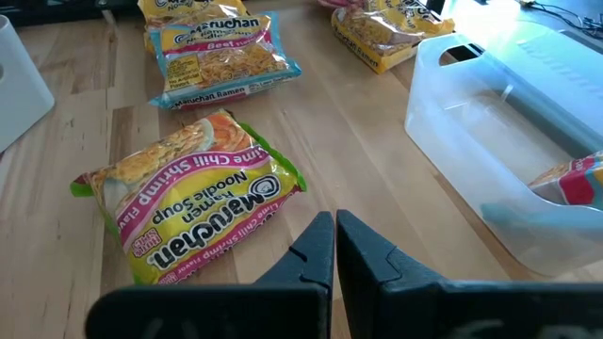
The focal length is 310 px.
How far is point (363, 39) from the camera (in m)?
0.360
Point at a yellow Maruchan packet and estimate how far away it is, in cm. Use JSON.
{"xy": [382, 27], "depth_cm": 35.4}
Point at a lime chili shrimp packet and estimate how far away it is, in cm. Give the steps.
Position in the image: (187, 196)
Edge pixels: (117, 238), (261, 138)
Span in pixels = √((261 − 117)² + (238 − 138)²) = 175 px
True span ≈ 12.5 cm
Distance = focal length × true span / span in pixels = 310 × 12.5 / 175 = 22.1 cm
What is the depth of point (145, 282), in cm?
18.8
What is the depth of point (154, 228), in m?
0.196
